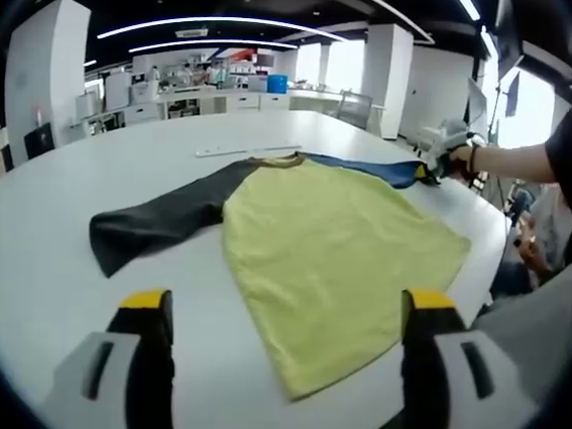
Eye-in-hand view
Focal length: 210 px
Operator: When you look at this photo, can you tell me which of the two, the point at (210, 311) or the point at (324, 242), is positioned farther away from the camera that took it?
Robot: The point at (324, 242).
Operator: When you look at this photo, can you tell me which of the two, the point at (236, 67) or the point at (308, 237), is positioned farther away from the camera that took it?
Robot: The point at (236, 67).
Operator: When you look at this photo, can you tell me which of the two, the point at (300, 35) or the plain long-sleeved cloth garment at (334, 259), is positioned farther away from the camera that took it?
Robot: The point at (300, 35).
